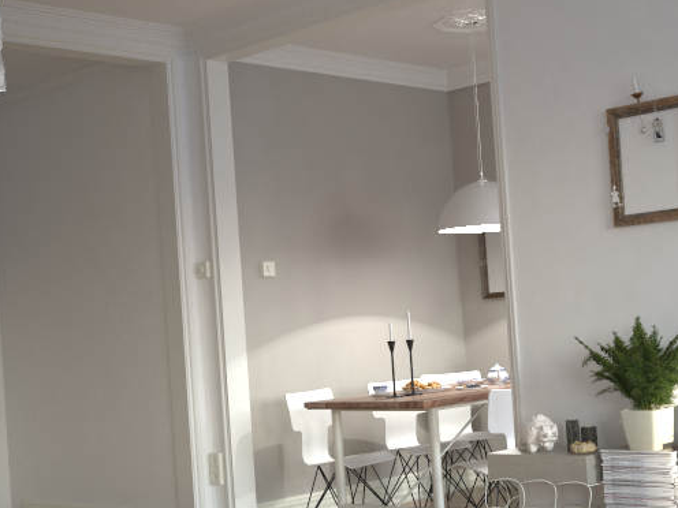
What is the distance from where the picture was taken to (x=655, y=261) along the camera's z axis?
4.60m

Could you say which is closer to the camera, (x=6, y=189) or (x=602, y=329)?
(x=602, y=329)

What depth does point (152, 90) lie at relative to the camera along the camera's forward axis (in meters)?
6.77

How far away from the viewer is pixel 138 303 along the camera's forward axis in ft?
22.7

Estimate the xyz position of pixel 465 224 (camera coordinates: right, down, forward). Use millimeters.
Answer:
(681, -158, 6505)

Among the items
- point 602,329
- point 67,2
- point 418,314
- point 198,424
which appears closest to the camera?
point 602,329

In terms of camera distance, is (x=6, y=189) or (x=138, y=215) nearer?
(x=138, y=215)

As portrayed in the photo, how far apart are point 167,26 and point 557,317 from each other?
2.84 metres

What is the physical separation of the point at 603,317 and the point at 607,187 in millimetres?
519

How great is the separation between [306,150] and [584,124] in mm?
2734

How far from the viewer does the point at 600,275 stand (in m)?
4.78

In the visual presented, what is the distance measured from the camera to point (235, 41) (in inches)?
254

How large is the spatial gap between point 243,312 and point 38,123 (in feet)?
6.18

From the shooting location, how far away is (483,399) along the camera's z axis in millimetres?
6003

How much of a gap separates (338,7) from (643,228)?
6.66 ft

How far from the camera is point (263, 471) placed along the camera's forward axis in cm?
686

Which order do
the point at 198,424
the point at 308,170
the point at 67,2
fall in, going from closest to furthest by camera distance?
1. the point at 67,2
2. the point at 198,424
3. the point at 308,170

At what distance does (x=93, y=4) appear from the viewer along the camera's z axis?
613 centimetres

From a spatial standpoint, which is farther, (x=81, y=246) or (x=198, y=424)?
(x=81, y=246)

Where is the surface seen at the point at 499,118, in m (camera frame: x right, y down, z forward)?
(0.68, -0.58, 5.15)

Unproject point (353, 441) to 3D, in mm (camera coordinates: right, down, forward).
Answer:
(88, 1142, 7349)

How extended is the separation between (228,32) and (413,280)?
2189 millimetres

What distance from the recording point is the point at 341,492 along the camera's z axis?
630 centimetres
